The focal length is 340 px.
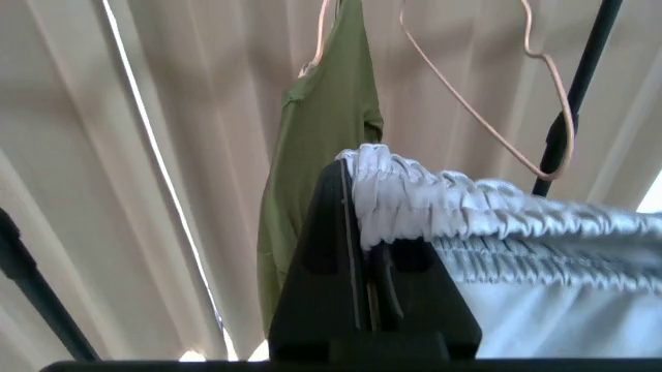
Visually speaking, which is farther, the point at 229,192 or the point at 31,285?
the point at 229,192

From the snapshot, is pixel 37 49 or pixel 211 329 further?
pixel 211 329

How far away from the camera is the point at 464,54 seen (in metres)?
0.595

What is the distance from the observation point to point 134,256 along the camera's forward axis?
0.652 m

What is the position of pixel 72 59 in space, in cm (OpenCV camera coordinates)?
(-34.2, -17.1, 44.8)

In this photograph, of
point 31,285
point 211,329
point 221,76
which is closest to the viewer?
point 31,285

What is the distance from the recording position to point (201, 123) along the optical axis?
544mm

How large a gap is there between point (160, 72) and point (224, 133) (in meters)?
0.128

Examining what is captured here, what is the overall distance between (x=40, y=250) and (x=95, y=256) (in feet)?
0.274

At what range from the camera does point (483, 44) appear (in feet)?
1.949

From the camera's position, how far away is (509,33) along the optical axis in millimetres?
594

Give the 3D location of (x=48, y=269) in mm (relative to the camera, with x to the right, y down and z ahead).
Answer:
(-517, 154, 616)

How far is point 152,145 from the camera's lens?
1.765ft

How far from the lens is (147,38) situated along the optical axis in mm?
463

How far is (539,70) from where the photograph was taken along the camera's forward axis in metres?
0.650

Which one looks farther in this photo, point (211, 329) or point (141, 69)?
point (211, 329)

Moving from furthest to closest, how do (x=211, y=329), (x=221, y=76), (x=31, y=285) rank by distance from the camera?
(x=211, y=329) → (x=221, y=76) → (x=31, y=285)

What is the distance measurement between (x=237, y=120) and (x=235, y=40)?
12.2 cm

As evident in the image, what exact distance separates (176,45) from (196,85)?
5.9cm

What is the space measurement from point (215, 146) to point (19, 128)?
276 mm

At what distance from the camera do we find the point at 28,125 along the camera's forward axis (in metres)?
0.489

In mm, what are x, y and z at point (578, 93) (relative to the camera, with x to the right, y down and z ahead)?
(428, -159, 565)

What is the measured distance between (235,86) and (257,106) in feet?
0.153
